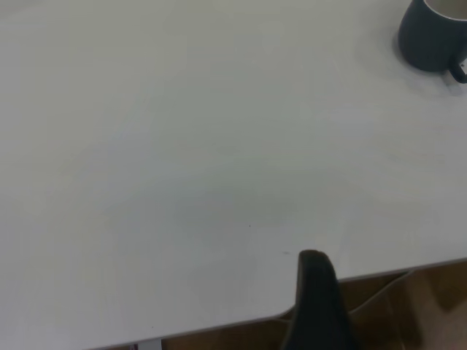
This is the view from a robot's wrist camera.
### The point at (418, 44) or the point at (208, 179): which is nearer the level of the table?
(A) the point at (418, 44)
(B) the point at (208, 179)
(B)

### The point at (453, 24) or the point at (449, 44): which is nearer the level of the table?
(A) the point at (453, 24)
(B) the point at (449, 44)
(B)

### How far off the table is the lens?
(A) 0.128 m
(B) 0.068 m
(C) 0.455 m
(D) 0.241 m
(C)

